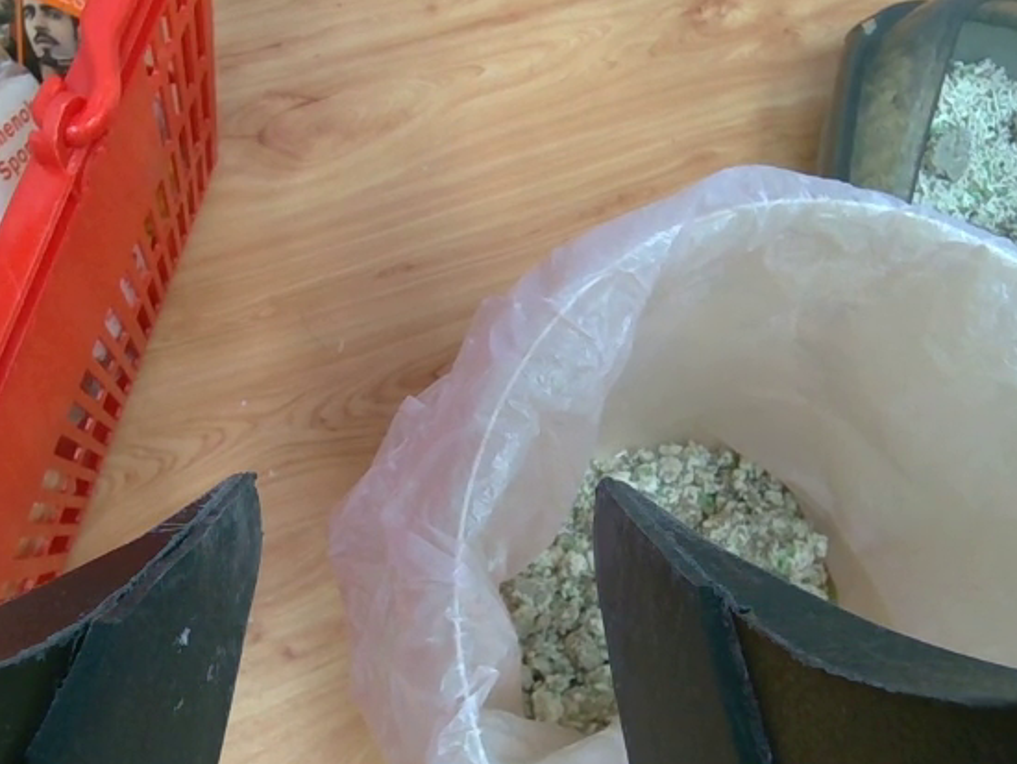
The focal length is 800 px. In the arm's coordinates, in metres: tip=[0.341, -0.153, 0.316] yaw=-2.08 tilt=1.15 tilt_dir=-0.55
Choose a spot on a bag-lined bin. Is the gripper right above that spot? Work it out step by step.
Bag-lined bin: at (929, 374)
Going straight down, the gripper lands at: (404, 528)
Gap right in the image ≈ 0.191 m
Gap up in the image ≈ 0.062 m
Image right, in the arm's axes = (cos(yaw), sin(yaw)) = (cos(-2.08), sin(-2.08)) = (-0.487, -0.873)
Image up, in the arm's axes = (-sin(yaw), cos(yaw)) = (0.873, -0.487)
Move = gap right × image right + gap up × image up = 0.191 × (-0.487, -0.873) + 0.062 × (0.873, -0.487) = (-0.039, -0.197) m
New position = tip + move = (0.341, -0.153) + (-0.039, -0.197) = (0.302, -0.350) m
Length of the move = √((-0.039)² + (-0.197)²) = 0.201 m
Lined up (within 0.02 m)? 0.201 ≥ 0.02, so no
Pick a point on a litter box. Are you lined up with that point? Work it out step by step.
Litter box: at (892, 78)
Going straight down, the gripper lands at: (404, 528)
Gap right in the image ≈ 0.279 m
Gap up in the image ≈ 0.269 m
Image right, in the arm's axes = (cos(yaw), sin(yaw)) = (cos(-2.08), sin(-2.08)) = (-0.487, -0.873)
Image up, in the arm's axes = (-sin(yaw), cos(yaw)) = (0.873, -0.487)
Move = gap right × image right + gap up × image up = 0.279 × (-0.487, -0.873) + 0.269 × (0.873, -0.487) = (0.099, -0.375) m
New position = tip + move = (0.341, -0.153) + (0.099, -0.375) = (0.440, -0.528) m
Length of the move = √(0.099² + (-0.375)²) = 0.388 m
Lined up (within 0.02 m)? 0.388 ≥ 0.02, so no
